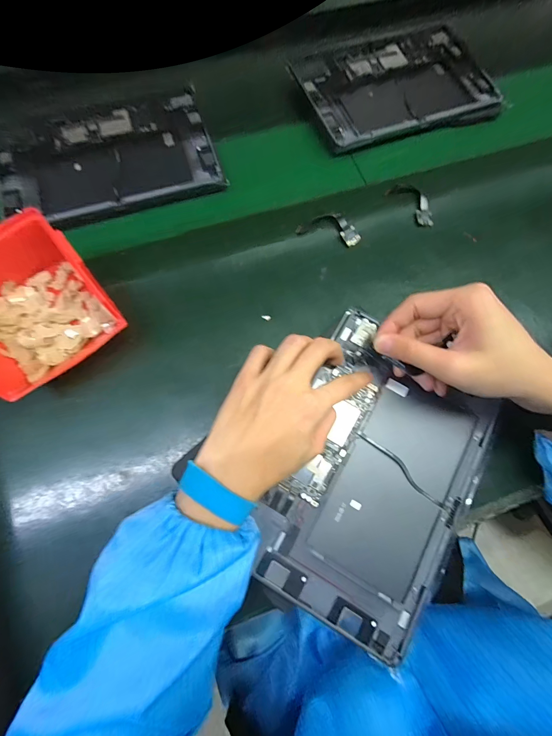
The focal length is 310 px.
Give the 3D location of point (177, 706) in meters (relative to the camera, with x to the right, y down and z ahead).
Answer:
(-0.066, 0.229, 0.207)

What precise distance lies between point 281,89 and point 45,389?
50.5cm

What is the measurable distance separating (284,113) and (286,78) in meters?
0.04

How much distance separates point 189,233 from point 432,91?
0.39m

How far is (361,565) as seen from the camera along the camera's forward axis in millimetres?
260

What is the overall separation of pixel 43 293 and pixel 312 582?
380mm

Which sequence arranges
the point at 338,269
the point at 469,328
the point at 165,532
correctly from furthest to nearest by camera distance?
the point at 338,269 > the point at 469,328 > the point at 165,532

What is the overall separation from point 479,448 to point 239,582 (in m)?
0.24

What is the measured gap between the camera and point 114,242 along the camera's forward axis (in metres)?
0.35

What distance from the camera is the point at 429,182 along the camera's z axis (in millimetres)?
389

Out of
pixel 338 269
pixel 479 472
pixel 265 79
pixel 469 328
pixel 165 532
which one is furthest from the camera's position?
pixel 265 79

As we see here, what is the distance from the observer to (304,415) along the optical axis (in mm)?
233

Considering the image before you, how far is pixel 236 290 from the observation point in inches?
13.69

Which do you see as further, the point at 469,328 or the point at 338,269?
the point at 338,269

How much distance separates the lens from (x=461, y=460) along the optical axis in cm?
28.4

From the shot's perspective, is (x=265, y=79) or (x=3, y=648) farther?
(x=265, y=79)

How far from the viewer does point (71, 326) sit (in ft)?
1.04

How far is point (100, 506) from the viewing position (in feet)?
0.93

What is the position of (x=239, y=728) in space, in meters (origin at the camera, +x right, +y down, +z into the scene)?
(-0.041, 0.410, 0.349)

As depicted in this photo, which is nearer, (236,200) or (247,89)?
(236,200)

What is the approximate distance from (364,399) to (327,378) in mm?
41

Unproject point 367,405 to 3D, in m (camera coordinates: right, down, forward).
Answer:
(0.088, 0.036, 0.294)

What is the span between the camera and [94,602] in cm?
18.6
